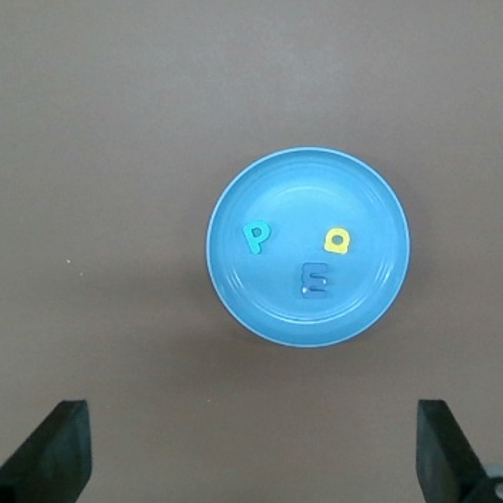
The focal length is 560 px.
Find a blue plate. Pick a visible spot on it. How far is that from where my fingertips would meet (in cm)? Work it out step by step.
Where the fingertips would meet: at (255, 412), depth ≈ 16.4 cm
Blue plate: at (306, 207), depth ≈ 55.3 cm
Ahead = object depth - fingertip depth = 55.3 - 16.4 = 38.9 cm
Right of the fingertips ≈ 2.7 cm
Down from the fingertips ≈ -5.8 cm
Straight-line distance = √(ahead² + right² + down²) = √(38.9² + 2.7² + (-5.8)²) = 39.4 cm
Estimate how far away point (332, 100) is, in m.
0.551
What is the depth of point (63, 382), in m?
0.564
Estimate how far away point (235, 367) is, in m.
0.571
